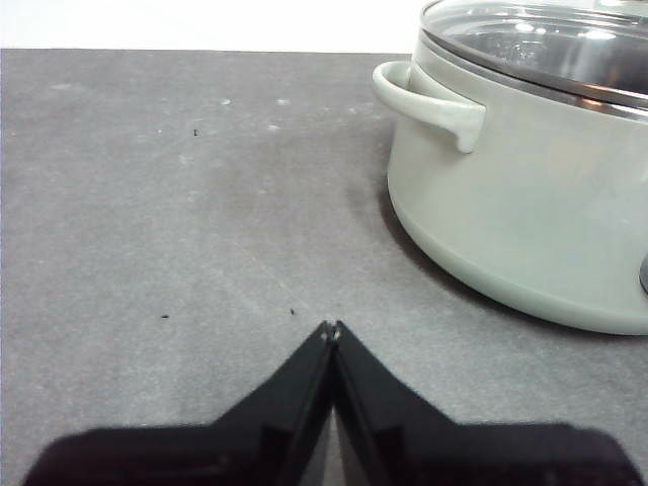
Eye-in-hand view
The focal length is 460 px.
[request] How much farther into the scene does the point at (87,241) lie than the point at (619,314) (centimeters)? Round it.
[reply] 8 cm
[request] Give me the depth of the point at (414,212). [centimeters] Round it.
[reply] 29 cm
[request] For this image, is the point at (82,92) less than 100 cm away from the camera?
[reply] Yes
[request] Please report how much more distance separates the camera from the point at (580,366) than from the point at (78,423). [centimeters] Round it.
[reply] 4 cm
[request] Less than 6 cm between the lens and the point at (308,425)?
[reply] No
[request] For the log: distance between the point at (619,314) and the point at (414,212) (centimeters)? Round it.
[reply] 12 cm
